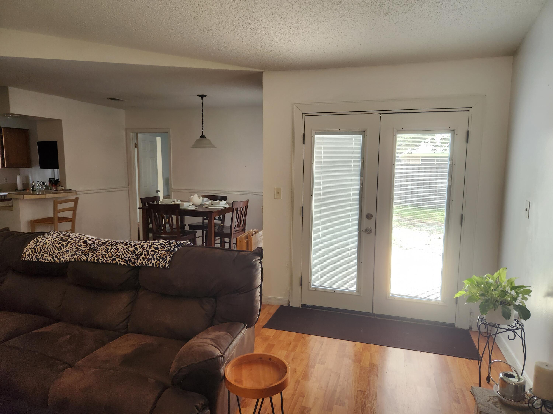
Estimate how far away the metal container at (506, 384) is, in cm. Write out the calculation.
Endpoints: (497, 359), (518, 401)
Physical span ≈ 24.8 cm
Apparent span = √((518 − 497)² + (401 − 359)²) = 47 px
Focal length ≈ 370 px
Depth = focal length × physical span / apparent span = 370 × 24.8 / 47 = 195.2 cm
